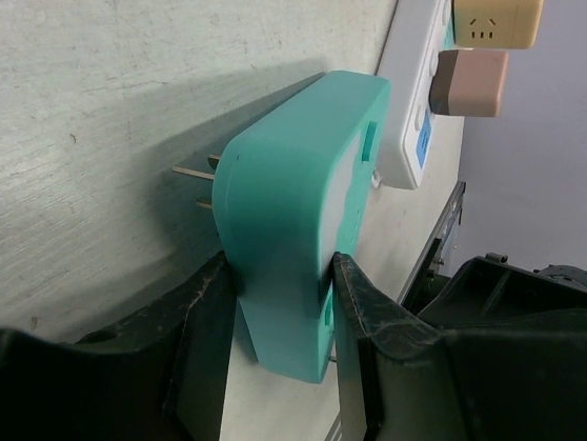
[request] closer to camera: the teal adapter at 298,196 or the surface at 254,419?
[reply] the teal adapter at 298,196
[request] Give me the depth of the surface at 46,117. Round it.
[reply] ~10 centimeters
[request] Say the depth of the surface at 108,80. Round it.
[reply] ~11 centimeters
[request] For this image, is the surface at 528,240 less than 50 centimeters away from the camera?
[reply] no
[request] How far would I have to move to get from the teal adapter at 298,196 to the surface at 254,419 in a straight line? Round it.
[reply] ~16 centimeters
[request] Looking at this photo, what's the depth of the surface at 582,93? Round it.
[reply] ~61 centimeters
